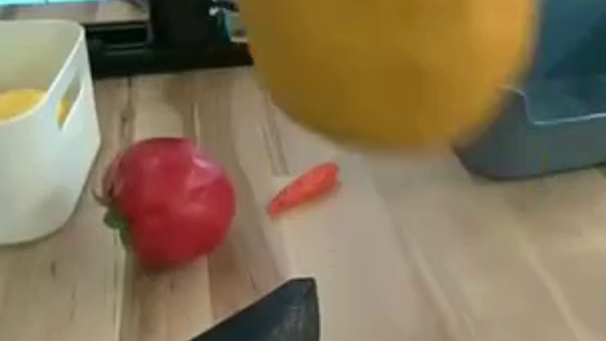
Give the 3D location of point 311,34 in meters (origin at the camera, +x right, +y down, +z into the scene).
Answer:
(0.002, -0.020, 0.100)

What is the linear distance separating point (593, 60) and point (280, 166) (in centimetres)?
28.4

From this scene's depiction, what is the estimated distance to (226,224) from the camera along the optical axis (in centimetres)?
37.2

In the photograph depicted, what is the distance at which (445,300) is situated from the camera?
0.339 meters

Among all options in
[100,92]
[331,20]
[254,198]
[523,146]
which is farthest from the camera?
[100,92]

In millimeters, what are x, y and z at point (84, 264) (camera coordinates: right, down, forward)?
(-117, 52, 388)

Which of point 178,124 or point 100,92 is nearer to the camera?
point 178,124

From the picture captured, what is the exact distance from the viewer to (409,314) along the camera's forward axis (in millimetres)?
333

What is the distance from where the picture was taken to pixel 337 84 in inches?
4.05

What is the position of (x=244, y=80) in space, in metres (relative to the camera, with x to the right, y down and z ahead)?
(-0.046, -0.075, 0.566)

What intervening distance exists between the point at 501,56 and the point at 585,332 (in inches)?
10.17

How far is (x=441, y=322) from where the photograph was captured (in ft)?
1.072

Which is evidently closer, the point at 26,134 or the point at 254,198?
the point at 26,134

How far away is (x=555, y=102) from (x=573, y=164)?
10.0cm

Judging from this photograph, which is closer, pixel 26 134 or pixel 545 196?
pixel 26 134

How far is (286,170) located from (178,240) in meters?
0.116

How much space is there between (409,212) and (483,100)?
11.98 inches

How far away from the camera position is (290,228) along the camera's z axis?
401 millimetres

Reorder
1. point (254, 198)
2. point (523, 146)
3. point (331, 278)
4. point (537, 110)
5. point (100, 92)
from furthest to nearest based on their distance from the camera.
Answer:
point (100, 92)
point (537, 110)
point (254, 198)
point (523, 146)
point (331, 278)

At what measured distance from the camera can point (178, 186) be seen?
0.351 metres

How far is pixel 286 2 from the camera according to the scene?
99 millimetres

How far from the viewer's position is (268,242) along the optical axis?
0.392 metres

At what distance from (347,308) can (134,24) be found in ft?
1.233
